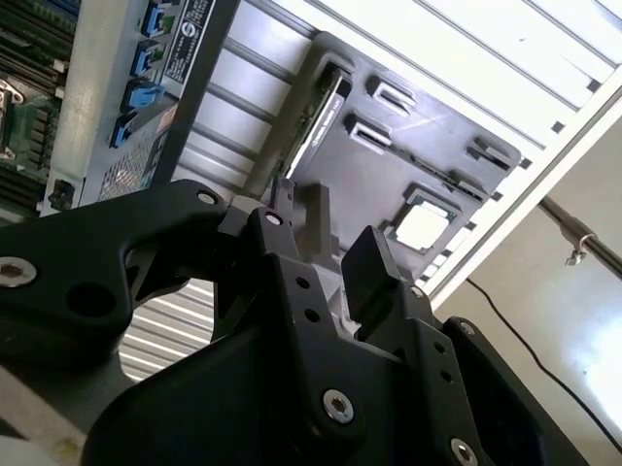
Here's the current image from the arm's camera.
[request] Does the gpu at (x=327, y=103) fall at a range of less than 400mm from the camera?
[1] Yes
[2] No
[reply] 1
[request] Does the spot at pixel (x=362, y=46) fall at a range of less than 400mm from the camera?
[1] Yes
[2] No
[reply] 1
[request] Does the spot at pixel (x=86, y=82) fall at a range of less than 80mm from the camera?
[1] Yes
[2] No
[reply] 2
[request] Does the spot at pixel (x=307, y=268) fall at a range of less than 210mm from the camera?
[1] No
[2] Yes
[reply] 2
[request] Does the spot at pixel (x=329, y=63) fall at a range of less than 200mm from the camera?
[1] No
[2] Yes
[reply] 1
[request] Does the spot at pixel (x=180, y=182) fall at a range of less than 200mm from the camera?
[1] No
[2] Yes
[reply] 2
